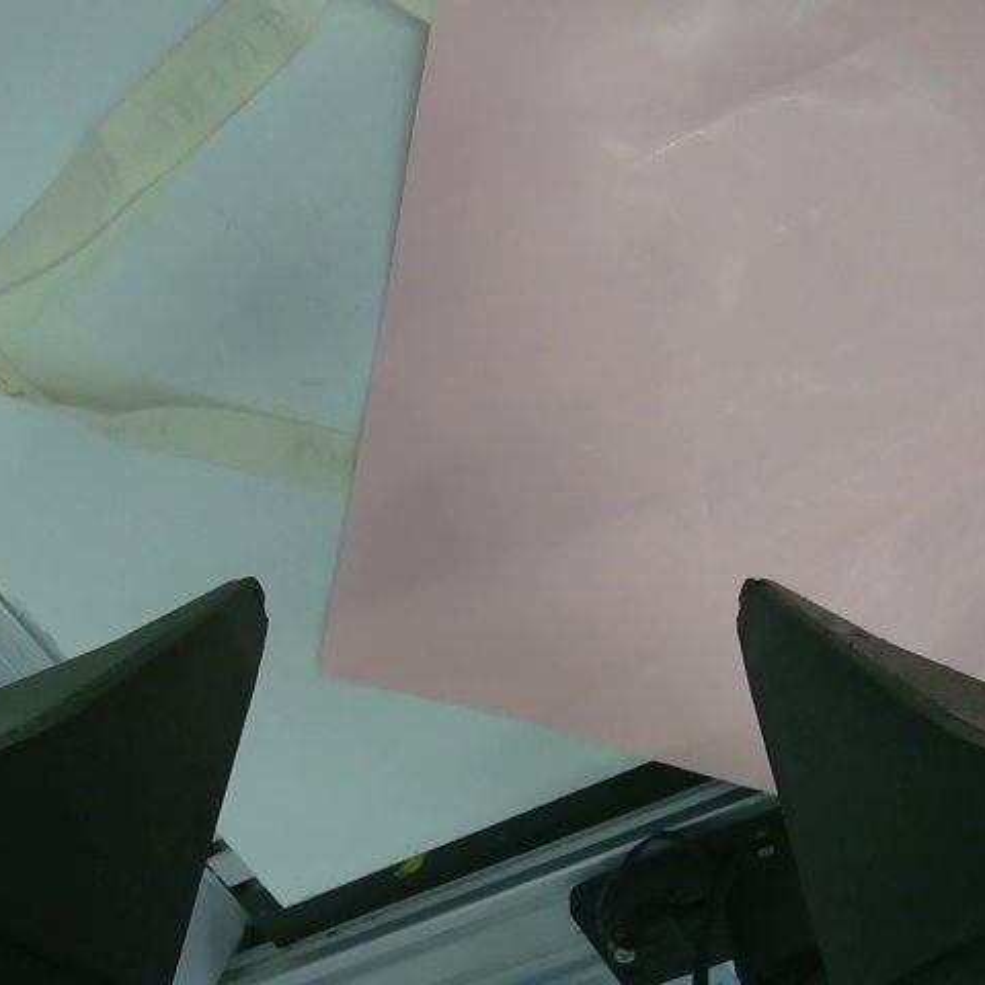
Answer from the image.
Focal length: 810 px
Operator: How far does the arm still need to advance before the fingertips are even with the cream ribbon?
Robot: 7.8 in
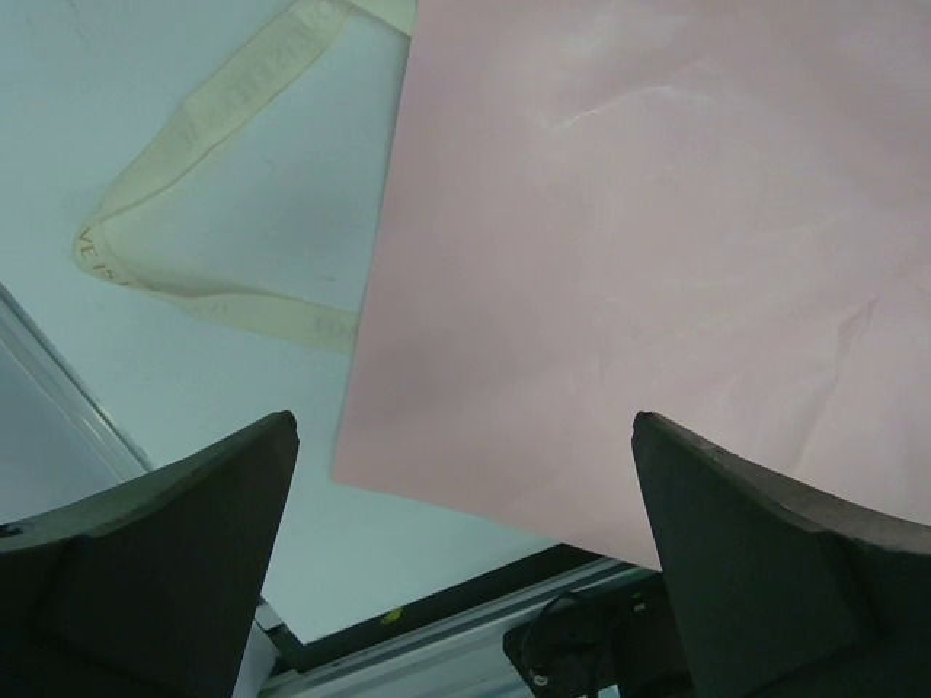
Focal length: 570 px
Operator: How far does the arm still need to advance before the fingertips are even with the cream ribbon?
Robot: 8.1 in
